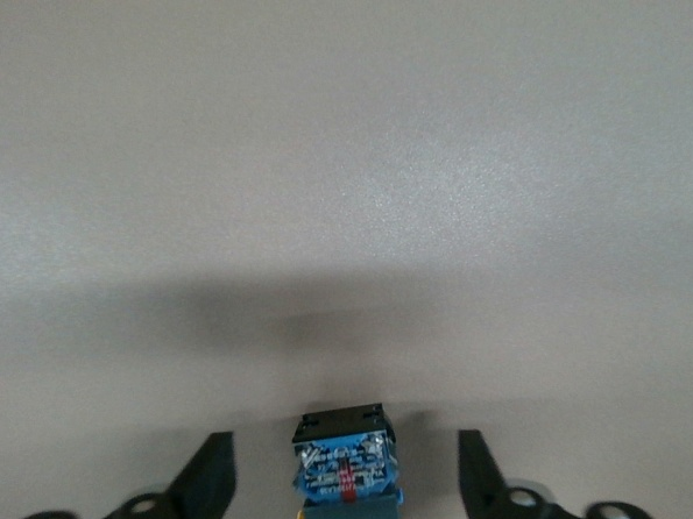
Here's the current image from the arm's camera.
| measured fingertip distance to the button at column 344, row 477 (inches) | 0.7 |
